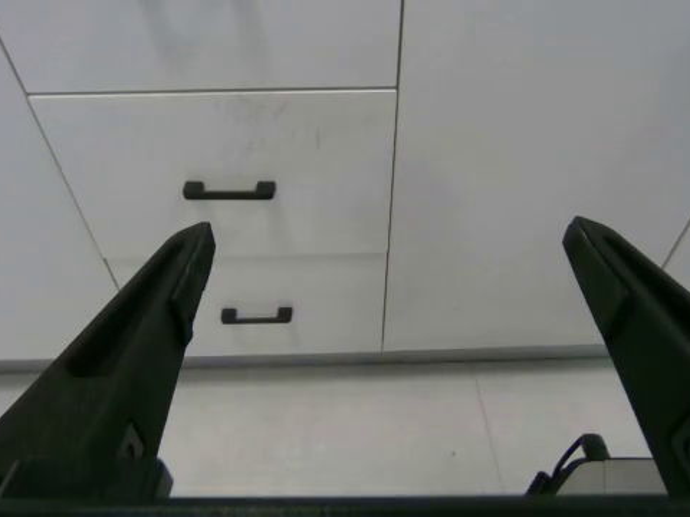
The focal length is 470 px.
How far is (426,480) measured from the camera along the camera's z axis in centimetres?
70.5

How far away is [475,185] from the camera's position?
1.799 feet

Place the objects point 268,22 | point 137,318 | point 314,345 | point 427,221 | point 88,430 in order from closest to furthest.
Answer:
point 88,430 < point 137,318 < point 268,22 < point 427,221 < point 314,345

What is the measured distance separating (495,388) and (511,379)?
35 mm

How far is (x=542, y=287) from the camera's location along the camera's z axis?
65.8cm

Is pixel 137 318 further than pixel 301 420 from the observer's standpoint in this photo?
No

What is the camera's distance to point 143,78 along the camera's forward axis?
471mm

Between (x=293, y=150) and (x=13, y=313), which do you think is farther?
(x=13, y=313)

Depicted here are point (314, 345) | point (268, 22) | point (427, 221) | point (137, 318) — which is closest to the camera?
point (137, 318)

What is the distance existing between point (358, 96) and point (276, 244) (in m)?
0.218

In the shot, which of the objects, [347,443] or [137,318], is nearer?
[137,318]

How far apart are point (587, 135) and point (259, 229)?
39.2 cm

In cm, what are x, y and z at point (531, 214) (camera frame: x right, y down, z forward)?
(22.9, -5.4, 57.5)

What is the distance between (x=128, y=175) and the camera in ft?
1.773

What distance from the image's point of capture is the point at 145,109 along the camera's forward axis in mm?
491

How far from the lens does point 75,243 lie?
0.609 m

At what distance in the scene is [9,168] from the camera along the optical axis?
0.539 m

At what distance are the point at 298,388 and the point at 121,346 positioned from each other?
751 millimetres

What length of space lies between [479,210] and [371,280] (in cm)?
17.3

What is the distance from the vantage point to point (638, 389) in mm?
98

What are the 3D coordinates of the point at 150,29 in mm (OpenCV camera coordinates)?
(-181, -212, 442)

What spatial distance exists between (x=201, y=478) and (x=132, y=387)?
2.380 ft

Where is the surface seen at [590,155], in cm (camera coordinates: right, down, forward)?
(27.6, -11.6, 52.3)
